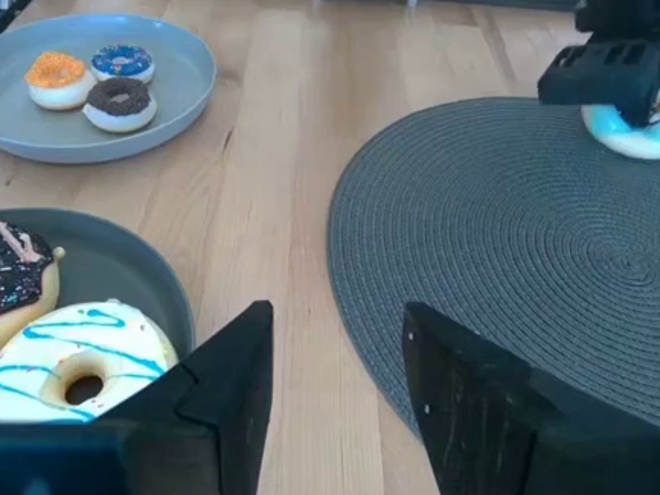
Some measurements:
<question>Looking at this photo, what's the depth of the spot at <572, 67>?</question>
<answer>Approx. 31.0 cm</answer>
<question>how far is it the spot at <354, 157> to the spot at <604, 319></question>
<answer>Approx. 18.7 cm</answer>
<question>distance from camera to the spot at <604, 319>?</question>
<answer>Approx. 29.2 cm</answer>
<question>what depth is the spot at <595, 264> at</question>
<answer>Approx. 32.1 cm</answer>
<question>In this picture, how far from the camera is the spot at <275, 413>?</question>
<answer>Approx. 23.1 cm</answer>
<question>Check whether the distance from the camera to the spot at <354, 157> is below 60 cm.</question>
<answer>Yes</answer>
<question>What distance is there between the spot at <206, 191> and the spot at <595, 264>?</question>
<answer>Approx. 24.9 cm</answer>
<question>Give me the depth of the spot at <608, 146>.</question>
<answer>Approx. 39.2 cm</answer>
